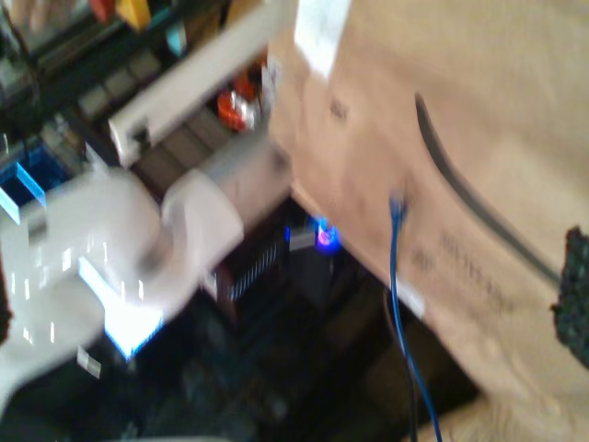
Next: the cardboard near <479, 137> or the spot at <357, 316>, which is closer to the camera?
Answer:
The cardboard near <479, 137>.
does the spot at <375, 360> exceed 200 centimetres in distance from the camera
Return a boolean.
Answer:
True
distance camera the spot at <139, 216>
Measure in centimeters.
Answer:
61.6 centimetres.
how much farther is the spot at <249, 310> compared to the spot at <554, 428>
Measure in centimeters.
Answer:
167.9 centimetres.
